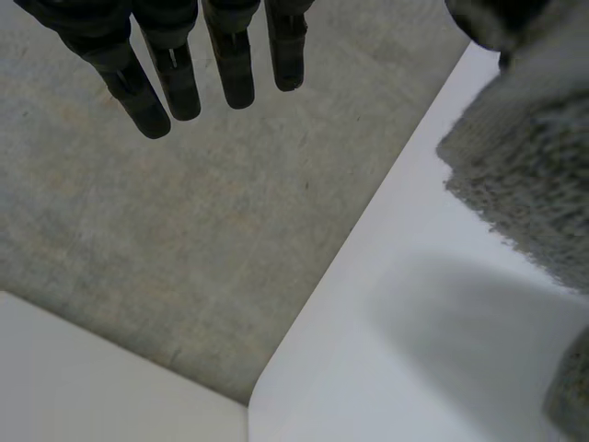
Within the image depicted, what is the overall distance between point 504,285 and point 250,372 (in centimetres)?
45.0

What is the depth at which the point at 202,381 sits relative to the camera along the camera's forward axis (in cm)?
58.0

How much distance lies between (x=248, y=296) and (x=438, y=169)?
13.22 inches

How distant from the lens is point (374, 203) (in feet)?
1.832

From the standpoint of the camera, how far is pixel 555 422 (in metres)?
0.180

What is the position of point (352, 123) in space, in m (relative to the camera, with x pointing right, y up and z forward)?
(0.090, 0.156, 0.562)

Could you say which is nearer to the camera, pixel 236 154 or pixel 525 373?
pixel 525 373

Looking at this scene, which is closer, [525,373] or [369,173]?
[525,373]

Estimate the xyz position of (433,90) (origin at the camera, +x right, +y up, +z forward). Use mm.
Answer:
(219, 213, 573)

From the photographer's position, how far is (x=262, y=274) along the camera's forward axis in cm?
57.3

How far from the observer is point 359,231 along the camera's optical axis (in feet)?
1.794

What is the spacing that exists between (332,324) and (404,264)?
0.131 metres

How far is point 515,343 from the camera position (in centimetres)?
22.2

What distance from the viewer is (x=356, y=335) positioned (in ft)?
1.287

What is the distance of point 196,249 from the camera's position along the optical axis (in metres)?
0.551

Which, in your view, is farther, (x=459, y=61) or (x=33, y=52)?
(x=459, y=61)

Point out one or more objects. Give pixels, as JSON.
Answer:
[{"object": "towel", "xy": [529, 184]}]

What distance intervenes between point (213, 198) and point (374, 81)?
1.006 feet
